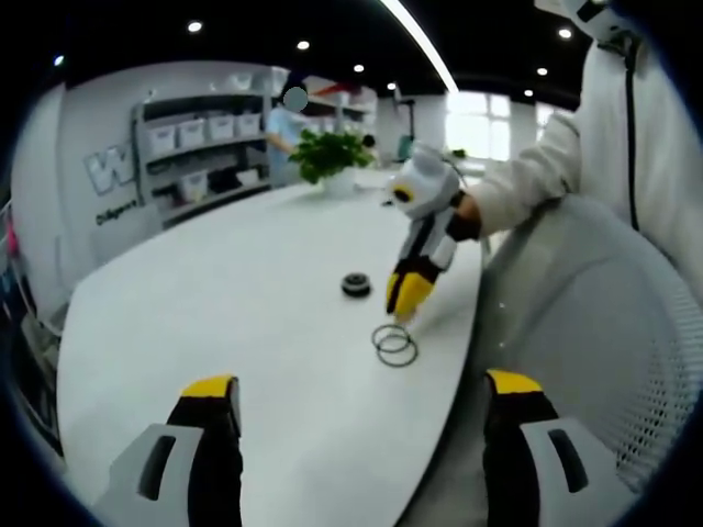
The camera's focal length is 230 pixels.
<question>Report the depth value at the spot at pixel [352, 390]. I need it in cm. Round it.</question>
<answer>around 20 cm</answer>
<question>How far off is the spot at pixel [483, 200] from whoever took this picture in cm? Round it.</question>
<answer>around 26 cm</answer>
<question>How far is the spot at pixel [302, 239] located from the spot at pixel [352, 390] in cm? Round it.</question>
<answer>around 41 cm</answer>
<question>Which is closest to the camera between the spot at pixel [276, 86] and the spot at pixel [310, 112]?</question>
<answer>the spot at pixel [276, 86]</answer>
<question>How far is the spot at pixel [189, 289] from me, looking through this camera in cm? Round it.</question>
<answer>around 37 cm</answer>
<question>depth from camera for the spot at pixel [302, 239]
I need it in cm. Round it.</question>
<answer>around 54 cm</answer>
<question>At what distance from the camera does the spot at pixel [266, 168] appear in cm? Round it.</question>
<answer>around 272 cm</answer>
